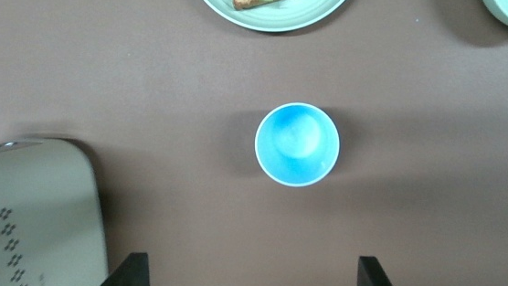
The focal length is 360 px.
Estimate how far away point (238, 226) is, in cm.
42.5
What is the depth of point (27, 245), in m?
0.302
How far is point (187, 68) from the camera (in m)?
0.404
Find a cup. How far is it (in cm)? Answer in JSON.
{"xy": [298, 145], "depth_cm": 40.4}
